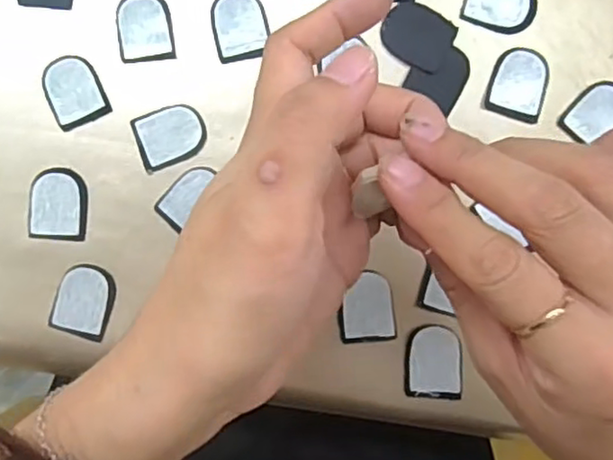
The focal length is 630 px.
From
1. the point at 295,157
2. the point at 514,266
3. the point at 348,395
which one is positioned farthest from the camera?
the point at 348,395

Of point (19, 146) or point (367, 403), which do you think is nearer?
point (19, 146)

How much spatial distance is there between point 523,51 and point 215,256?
8.68 inches

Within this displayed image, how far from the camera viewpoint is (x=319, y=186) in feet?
0.537

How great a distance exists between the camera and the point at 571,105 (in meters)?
0.320

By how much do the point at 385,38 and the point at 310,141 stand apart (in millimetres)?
169

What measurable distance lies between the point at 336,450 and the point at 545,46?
269mm

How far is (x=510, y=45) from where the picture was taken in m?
0.313

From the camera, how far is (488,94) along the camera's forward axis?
0.313m

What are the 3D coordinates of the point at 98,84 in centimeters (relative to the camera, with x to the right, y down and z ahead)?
(-10.2, -7.1, 29.2)

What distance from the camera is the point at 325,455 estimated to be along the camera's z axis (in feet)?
1.376

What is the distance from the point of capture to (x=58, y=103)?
28.9 centimetres

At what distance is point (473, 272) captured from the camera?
0.188 metres

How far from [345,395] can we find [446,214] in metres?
0.156

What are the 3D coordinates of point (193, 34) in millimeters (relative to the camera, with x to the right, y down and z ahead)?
(-56, -97, 296)

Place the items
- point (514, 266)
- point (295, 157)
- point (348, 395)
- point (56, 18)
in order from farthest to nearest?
point (348, 395), point (56, 18), point (514, 266), point (295, 157)

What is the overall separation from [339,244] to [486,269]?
0.049m

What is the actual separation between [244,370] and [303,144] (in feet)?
0.201

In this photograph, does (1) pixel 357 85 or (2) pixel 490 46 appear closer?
(1) pixel 357 85

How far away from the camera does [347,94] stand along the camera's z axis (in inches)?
6.48

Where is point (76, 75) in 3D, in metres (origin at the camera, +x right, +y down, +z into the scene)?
(-0.113, -0.075, 0.289)

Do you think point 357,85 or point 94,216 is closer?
point 357,85

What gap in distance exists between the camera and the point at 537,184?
184mm
